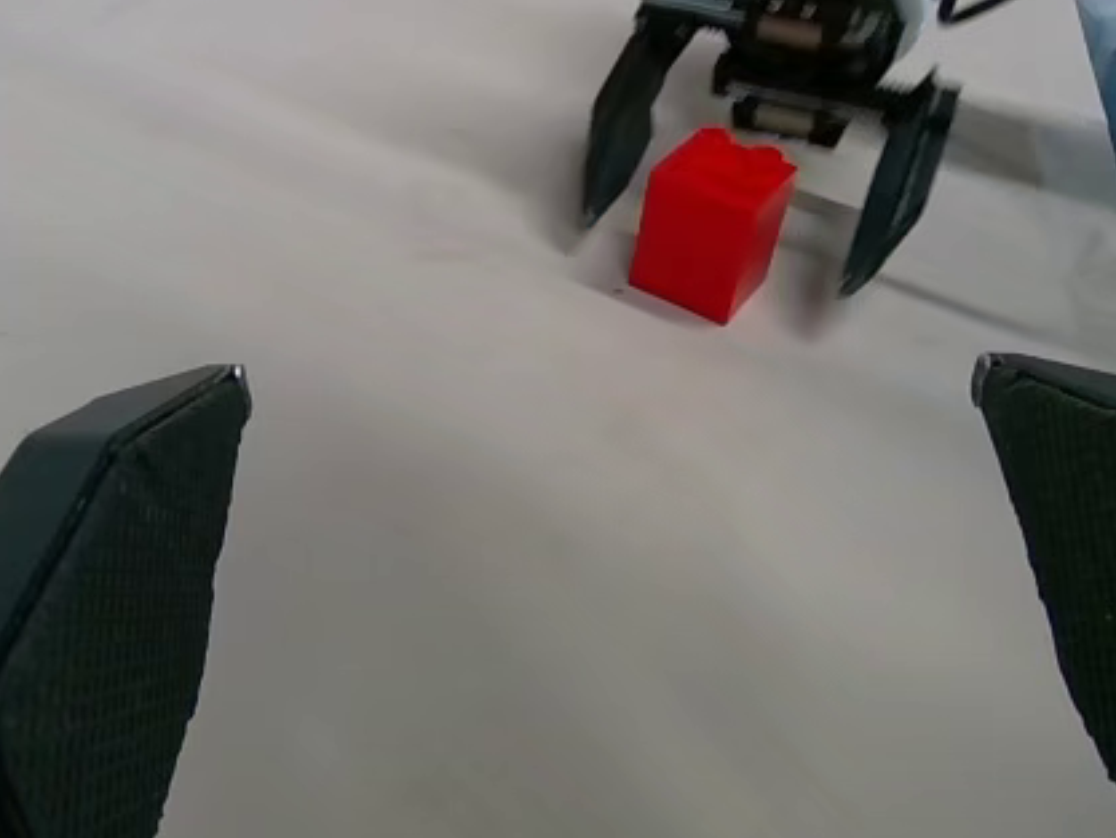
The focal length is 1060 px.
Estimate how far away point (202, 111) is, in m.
0.354
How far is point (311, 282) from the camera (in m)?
0.283
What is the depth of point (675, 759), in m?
0.181
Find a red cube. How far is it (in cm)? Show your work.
Position in the image: (715, 207)
Endpoints: (681, 307), (736, 142)
Span in pixels = √((736 − 681)² + (307 − 142)²) = 174 px
Physical span ≈ 4.6 cm
Depth = focal length × physical span / span in pixels = 1060 × 4.6 / 174 = 28.0 cm
